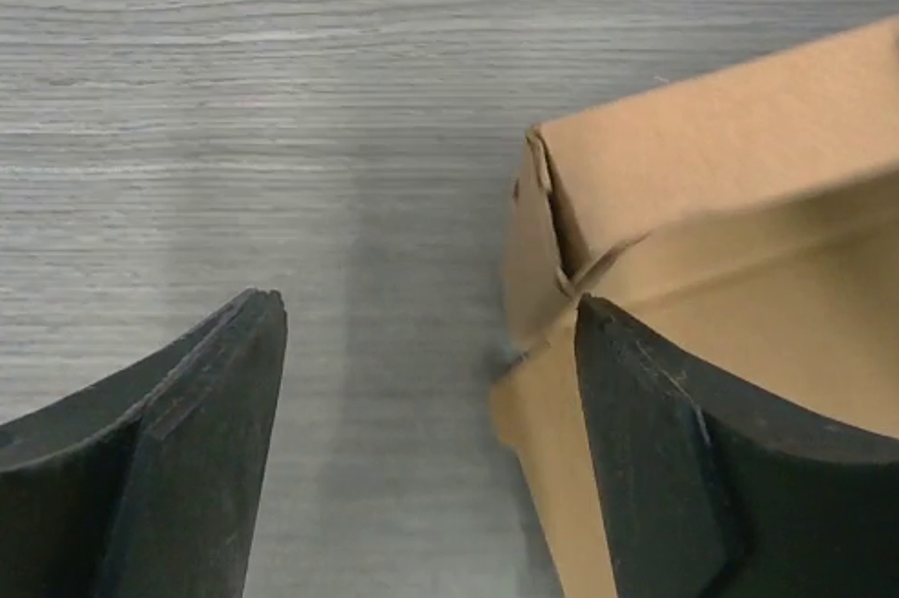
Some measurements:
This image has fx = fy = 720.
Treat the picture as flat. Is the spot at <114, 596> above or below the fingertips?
Below.
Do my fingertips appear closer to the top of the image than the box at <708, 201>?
No.
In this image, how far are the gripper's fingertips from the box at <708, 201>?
Approximately 0.061m.
